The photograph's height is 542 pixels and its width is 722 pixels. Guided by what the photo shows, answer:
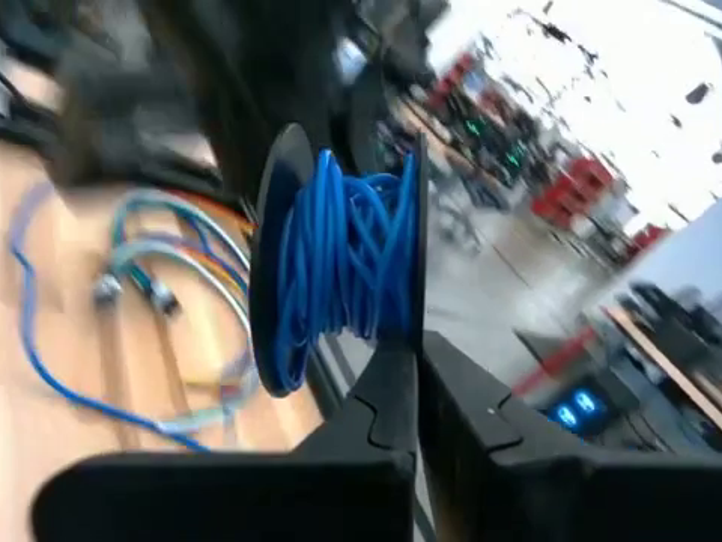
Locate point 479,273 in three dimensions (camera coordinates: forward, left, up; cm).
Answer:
(419.3, -102.4, -1.9)

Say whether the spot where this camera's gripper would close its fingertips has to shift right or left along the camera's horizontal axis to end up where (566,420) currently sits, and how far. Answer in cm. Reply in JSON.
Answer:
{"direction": "right", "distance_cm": 104.3}

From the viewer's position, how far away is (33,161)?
49.4 centimetres

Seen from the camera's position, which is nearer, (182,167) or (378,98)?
(378,98)

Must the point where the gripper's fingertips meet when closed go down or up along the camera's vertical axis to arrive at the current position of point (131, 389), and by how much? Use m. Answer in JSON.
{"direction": "down", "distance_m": 0.074}

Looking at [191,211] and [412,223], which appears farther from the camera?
[191,211]

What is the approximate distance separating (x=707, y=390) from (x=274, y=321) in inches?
114.64

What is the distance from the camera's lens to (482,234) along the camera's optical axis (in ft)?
16.080

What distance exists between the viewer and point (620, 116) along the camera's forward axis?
14.051ft

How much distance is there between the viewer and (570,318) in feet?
15.534

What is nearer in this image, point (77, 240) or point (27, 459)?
point (27, 459)

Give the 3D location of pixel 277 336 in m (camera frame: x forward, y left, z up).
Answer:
(0.111, 0.019, -0.015)

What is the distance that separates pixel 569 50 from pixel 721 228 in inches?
80.76

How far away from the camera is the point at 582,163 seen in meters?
4.519

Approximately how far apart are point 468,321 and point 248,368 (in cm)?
292.8

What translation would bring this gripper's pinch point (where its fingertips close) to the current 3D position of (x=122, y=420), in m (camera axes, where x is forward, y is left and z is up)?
(0.245, 0.185, -0.092)

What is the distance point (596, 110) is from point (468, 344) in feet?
8.940

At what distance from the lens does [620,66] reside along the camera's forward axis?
411.4cm

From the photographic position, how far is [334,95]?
7.72 inches

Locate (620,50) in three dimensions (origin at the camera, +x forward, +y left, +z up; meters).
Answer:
(4.063, -2.215, 1.878)

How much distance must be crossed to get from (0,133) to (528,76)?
449.1 cm

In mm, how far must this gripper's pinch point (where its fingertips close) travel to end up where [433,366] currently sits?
27

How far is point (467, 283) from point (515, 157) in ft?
3.566

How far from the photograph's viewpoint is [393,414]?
6.6cm

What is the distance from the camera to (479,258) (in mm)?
4488

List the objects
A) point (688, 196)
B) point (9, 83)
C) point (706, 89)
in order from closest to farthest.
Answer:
point (9, 83) → point (706, 89) → point (688, 196)

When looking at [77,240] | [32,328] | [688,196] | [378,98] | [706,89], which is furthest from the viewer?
[688,196]
